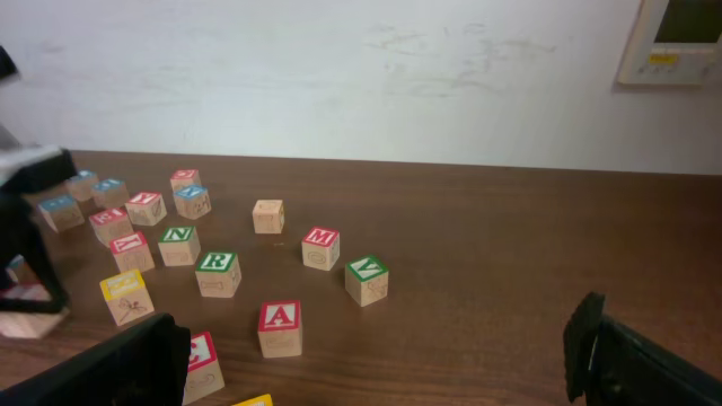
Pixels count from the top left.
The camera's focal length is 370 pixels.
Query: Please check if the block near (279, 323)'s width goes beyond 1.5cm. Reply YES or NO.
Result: YES
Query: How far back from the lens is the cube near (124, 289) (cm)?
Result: 30.7cm
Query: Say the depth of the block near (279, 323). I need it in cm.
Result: 27.7cm
